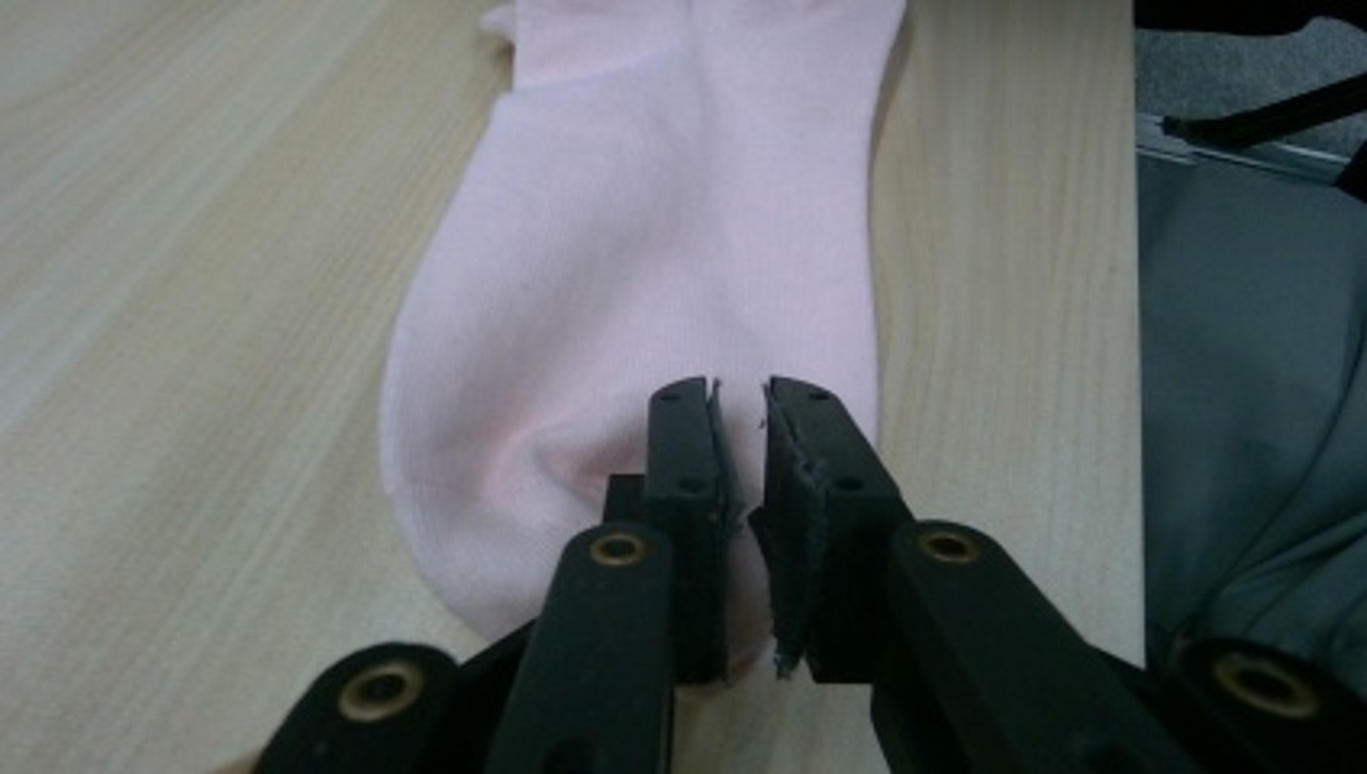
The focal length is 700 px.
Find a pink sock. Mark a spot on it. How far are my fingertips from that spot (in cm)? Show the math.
Where the fingertips would meet: at (743, 433), depth ≈ 11.4 cm
Pink sock: at (646, 256), depth ≈ 14.3 cm
Ahead = object depth - fingertip depth = 14.3 - 11.4 = 2.9 cm
Right of the fingertips ≈ -1.7 cm
Down from the fingertips ≈ -3.4 cm
Distance = sqrt(ahead^2 + right^2 + down^2) = sqrt(2.9^2 + (-1.7)^2 + (-3.4)^2) = 4.8 cm
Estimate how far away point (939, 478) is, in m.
0.12
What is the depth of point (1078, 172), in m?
0.17
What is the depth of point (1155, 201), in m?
0.23
